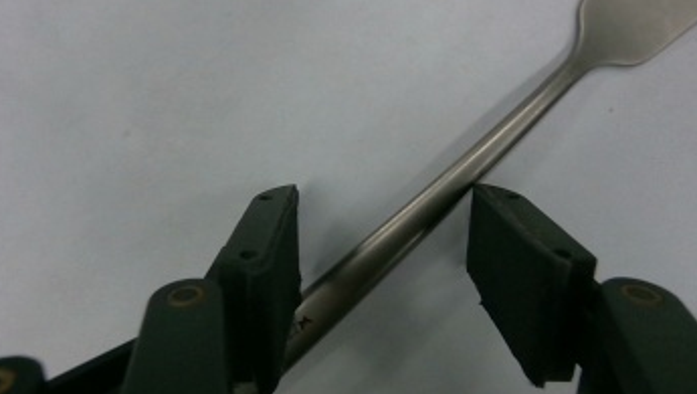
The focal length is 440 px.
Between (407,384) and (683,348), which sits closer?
(683,348)

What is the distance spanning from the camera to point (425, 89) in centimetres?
10.7

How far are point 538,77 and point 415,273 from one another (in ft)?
0.19

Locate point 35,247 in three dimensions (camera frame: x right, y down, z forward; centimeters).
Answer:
(-8.1, 1.3, 11.3)

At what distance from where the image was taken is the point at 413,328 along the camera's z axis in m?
0.11

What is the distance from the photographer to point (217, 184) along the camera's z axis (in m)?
0.11

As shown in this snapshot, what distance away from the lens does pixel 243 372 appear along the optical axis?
0.07 metres

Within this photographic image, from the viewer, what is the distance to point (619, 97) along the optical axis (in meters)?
0.10

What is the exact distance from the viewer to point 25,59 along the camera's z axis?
0.356 ft

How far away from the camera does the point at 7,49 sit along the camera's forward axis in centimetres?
10.8

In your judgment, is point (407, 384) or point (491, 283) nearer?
point (491, 283)

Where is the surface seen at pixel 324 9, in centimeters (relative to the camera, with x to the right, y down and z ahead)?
(-0.6, -4.6, 10.5)

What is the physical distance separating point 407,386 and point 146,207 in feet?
0.27

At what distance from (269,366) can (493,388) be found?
2.69 inches

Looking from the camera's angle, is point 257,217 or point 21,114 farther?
point 21,114

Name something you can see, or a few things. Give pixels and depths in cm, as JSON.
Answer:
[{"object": "fork", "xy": [485, 152], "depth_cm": 10.7}]

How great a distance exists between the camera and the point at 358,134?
108 millimetres

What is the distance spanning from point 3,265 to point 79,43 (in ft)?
0.20
